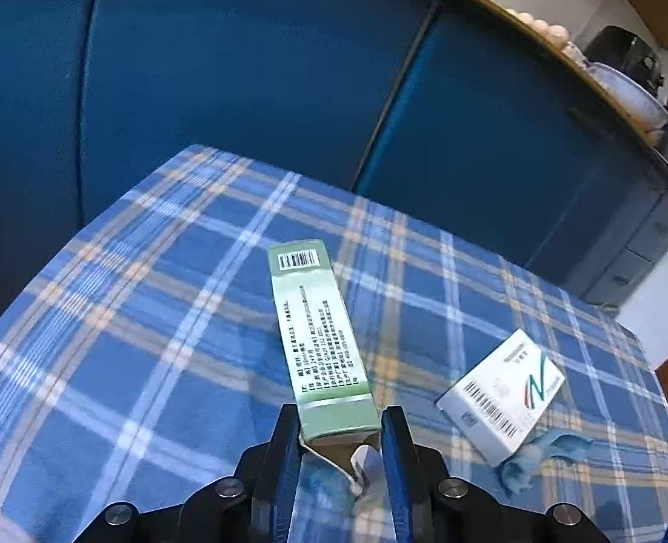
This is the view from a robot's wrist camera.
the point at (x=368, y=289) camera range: 10 in.
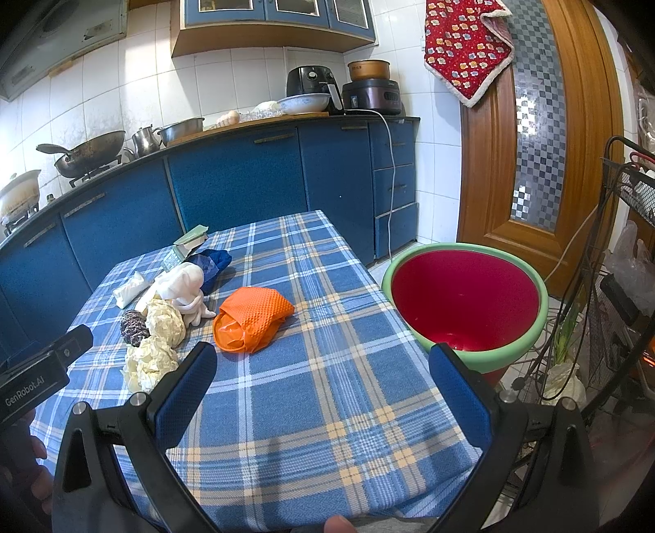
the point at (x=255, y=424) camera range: 7 in.
